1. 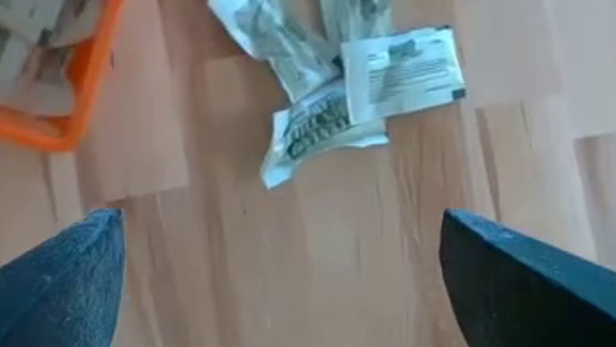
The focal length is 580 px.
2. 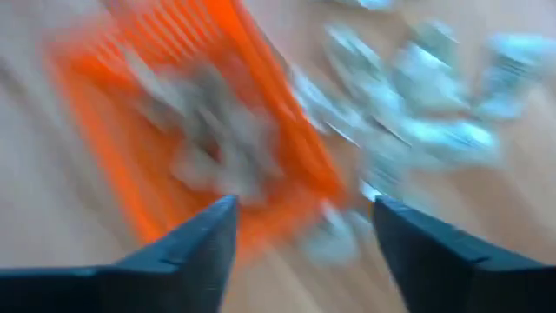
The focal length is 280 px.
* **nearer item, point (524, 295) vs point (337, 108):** Point (524, 295)
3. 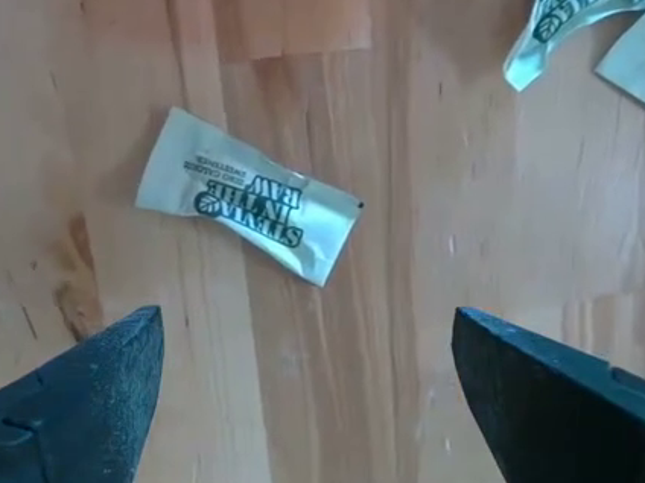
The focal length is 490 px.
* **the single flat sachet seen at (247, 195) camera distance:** 0.141 metres
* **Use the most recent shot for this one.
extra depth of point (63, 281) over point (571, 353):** 0.050 metres
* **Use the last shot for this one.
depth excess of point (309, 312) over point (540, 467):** 0.074 metres
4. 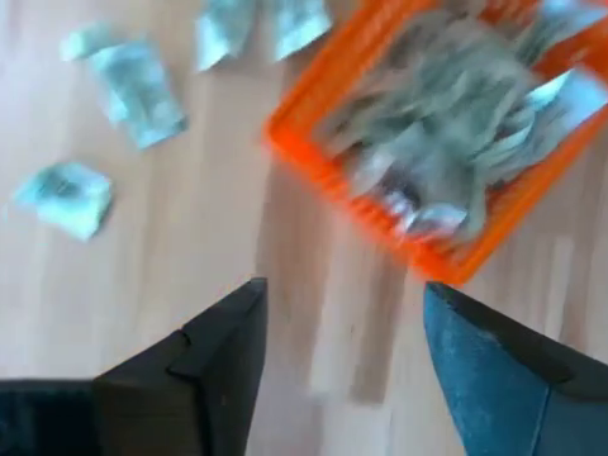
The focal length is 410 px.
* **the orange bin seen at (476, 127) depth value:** 0.185 metres
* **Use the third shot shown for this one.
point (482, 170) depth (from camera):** 0.159 metres
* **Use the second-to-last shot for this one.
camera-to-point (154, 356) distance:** 0.096 metres
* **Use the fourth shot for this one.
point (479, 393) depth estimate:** 0.080 metres
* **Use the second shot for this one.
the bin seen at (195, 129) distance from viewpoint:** 0.205 metres
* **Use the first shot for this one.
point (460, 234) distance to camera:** 0.103 metres
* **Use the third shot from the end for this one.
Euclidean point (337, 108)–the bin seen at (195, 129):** 0.104 metres
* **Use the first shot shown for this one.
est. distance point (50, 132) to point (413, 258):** 0.162 metres
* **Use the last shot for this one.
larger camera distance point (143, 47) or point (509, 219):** Point (143, 47)
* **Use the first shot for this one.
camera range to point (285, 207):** 0.246 metres
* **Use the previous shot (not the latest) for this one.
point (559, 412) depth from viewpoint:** 0.078 metres
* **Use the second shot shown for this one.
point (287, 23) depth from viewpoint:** 0.211 metres
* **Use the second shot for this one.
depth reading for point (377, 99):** 0.202 metres
